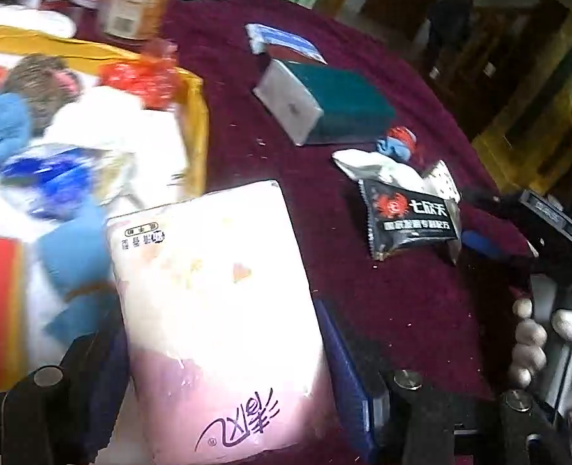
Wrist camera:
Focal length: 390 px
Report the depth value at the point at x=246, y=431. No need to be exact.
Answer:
Roughly 9 centimetres.
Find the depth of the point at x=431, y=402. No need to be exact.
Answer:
7 centimetres.
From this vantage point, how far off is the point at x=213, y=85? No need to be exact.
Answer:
It's 39 centimetres away.
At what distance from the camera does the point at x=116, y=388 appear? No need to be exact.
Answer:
I'd say 9 centimetres.
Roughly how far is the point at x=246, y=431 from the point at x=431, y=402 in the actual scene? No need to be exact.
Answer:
Roughly 5 centimetres in a straight line.
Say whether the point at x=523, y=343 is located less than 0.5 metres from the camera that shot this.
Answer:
yes
